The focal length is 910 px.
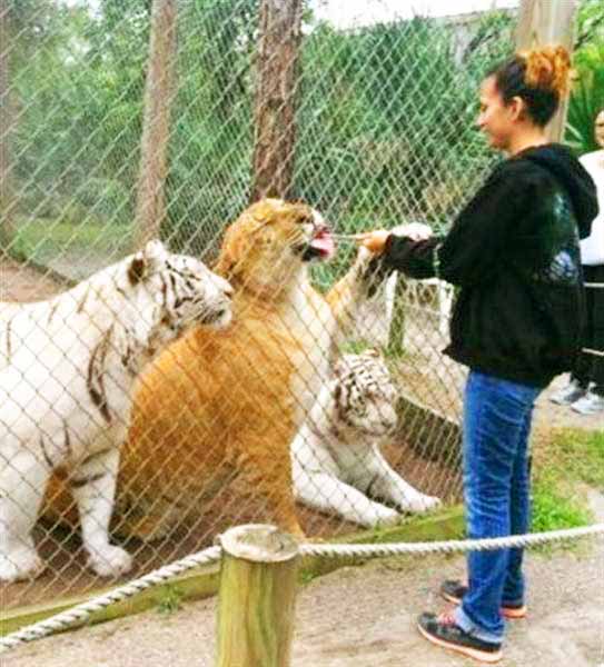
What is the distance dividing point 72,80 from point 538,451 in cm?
369

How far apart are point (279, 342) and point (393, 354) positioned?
2.35 meters

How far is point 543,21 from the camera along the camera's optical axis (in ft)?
11.1

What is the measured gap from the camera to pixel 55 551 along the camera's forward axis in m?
3.39

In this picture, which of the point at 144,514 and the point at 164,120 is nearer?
the point at 144,514

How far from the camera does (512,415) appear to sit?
2.65 m

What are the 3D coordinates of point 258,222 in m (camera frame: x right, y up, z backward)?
(-0.16, 0.40, -3.27)

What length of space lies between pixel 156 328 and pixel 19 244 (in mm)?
5523

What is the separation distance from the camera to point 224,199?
17.8 ft

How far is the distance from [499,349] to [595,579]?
4.89 feet

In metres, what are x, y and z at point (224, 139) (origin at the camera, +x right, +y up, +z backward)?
(-0.46, 1.15, -5.36)

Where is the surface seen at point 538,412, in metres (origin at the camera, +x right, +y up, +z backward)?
(1.48, -0.50, -5.68)

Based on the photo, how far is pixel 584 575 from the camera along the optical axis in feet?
11.9

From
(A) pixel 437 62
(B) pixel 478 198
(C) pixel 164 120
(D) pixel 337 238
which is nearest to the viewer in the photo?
(B) pixel 478 198

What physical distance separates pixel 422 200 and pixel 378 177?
0.23 metres

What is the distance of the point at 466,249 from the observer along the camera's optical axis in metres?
2.53

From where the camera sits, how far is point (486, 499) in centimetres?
277

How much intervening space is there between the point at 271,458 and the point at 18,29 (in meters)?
5.33

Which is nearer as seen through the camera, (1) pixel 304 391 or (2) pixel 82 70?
(1) pixel 304 391

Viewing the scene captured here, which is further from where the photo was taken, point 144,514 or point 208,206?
point 208,206

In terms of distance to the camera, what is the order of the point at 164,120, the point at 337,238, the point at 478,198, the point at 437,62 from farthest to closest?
the point at 164,120
the point at 437,62
the point at 337,238
the point at 478,198

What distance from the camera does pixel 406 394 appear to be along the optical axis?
5.40 meters

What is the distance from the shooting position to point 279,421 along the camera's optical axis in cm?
337
